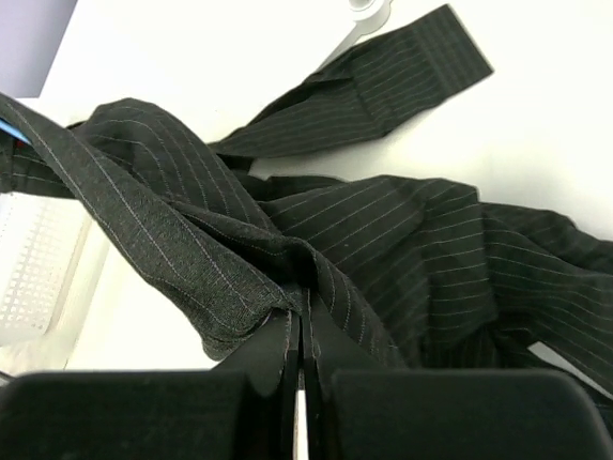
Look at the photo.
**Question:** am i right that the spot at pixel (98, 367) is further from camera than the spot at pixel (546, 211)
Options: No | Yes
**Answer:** Yes

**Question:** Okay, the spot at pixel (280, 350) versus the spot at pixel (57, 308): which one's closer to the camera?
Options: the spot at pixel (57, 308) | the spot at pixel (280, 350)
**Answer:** the spot at pixel (280, 350)

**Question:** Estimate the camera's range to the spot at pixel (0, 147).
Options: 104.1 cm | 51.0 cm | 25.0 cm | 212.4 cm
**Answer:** 25.0 cm

